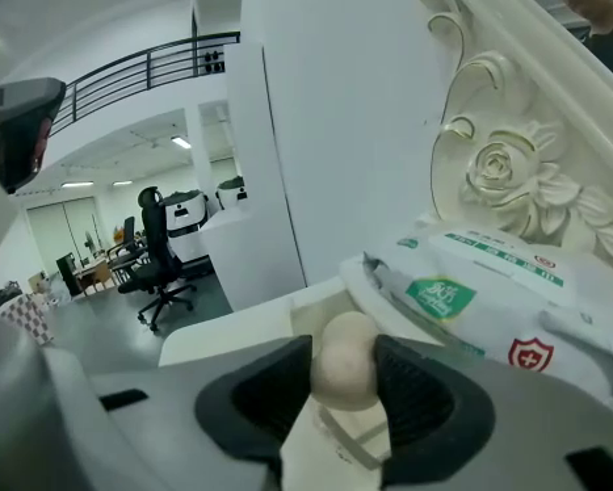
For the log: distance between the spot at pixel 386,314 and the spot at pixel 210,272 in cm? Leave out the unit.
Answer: 277.4
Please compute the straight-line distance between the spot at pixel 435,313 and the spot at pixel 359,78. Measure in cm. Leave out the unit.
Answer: 38.1
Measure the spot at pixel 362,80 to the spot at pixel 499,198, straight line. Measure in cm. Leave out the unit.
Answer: 29.7
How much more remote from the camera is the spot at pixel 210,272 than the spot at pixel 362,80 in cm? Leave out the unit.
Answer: 228.7
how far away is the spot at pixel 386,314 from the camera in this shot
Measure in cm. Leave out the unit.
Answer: 13.7
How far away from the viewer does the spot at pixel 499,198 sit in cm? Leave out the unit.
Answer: 11.3
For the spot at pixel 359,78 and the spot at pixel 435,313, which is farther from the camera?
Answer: spot at pixel 359,78
